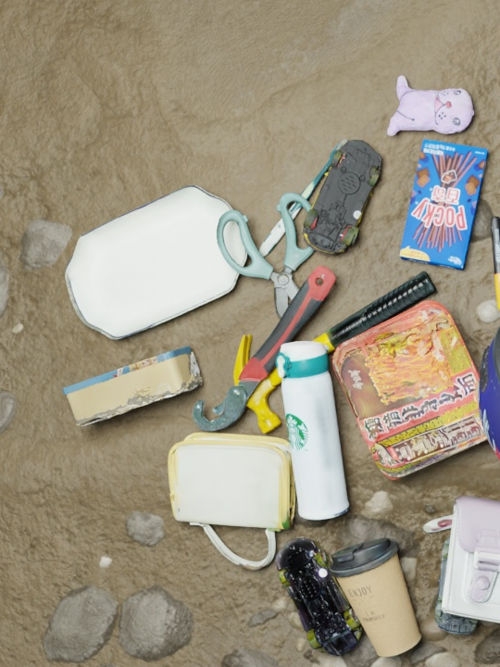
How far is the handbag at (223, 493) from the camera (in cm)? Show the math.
Edge pixels: (246, 434), (246, 569)
True size parallel to the image plane ≈ 17.9 cm
Size in pixels = 569 − 434 = 135 px
Focal length ≈ 850 px
Distance = focal length × true size / size in pixels = 850 × 17.9 / 135 = 112.7 cm
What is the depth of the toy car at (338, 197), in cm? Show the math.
Edge pixels: (362, 140), (321, 253)
True size parallel to the image plane ≈ 15.8 cm
Size in pixels = √((362 − 321)² + (253 − 140)²) = 120 px
Distance = focal length × true size / size in pixels = 850 × 15.8 / 120 = 111.9 cm
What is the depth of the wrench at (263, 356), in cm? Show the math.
Edge pixels: (335, 276), (199, 429)
True size parallel to the image plane ≈ 26.8 cm
Size in pixels = √((335 − 199)² + (429 − 276)²) = 205 px
Distance = focal length × true size / size in pixels = 850 × 26.8 / 205 = 111.1 cm
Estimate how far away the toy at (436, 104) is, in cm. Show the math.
Edge pixels: (393, 114), (474, 114)
True size parallel to the image plane ≈ 10.5 cm
Size in pixels = 474 − 393 = 81 px
Distance = focal length × true size / size in pixels = 850 × 10.5 / 81 = 110.2 cm
